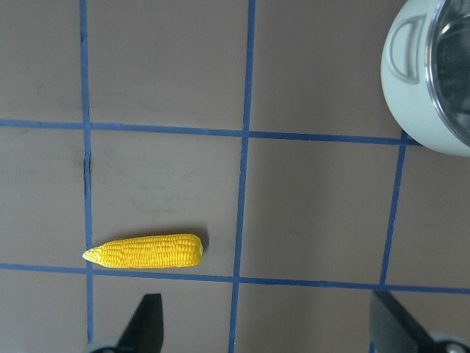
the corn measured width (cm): 4.5
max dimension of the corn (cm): 18.7
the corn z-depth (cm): 49.6
